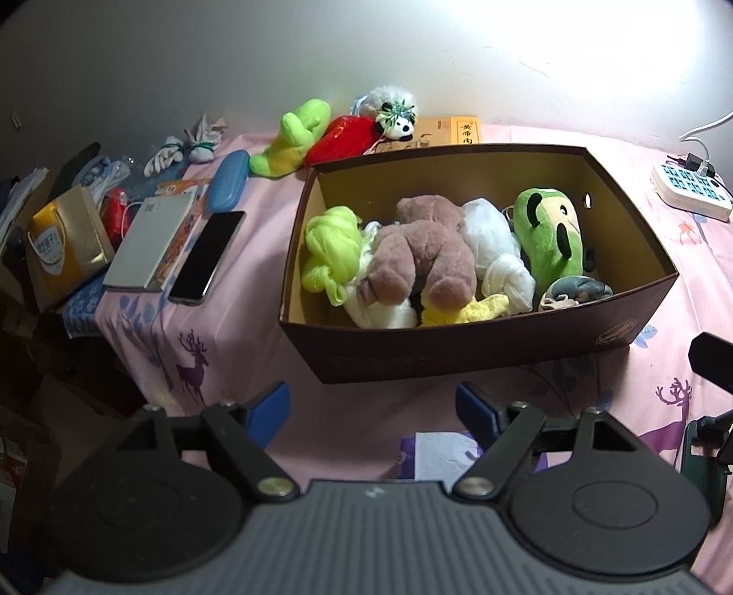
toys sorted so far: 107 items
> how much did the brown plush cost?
Can't tell the plush's price from a photo.
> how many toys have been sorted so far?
107 items have been sorted so far.
> Of the two, the brown plush bear located at (x=424, y=256) and the spot at (x=598, y=128), which is closest to the camera?
brown plush bear located at (x=424, y=256)
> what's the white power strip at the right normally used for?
It's for plugging several electrical devices into one outlet.
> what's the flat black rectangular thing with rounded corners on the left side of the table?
It looks like a smartphone lying on the cloth.
> For this image, determine the depth of the red plush located at (x=346, y=137). [m] Number only.
0.511
> Camera distance of the dark phone located at (x=209, y=256), in m? Number only.
0.455
